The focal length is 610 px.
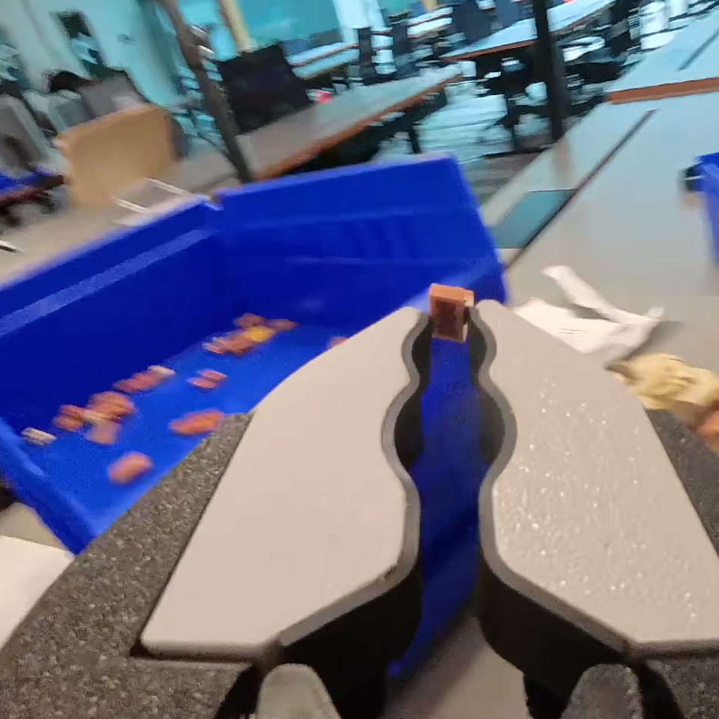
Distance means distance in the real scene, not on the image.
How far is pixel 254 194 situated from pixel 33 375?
0.189 metres

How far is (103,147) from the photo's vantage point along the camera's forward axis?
1868 millimetres

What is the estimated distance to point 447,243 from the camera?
30.7 cm

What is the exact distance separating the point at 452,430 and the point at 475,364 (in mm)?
174

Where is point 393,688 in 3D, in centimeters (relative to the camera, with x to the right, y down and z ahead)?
(2.2, 16.9, 31.8)

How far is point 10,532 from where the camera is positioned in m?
0.564

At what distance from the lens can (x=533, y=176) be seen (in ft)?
4.008

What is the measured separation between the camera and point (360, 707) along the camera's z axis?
0.986 feet

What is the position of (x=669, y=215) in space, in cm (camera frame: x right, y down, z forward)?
(48.0, -22.0, 86.7)

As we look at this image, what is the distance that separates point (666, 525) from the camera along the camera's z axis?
7.1 cm

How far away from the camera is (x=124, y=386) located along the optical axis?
1.541 ft

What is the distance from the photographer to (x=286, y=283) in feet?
1.489

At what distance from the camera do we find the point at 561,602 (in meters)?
0.064

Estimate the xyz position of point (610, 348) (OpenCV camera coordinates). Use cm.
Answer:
(20.7, -0.9, 46.7)
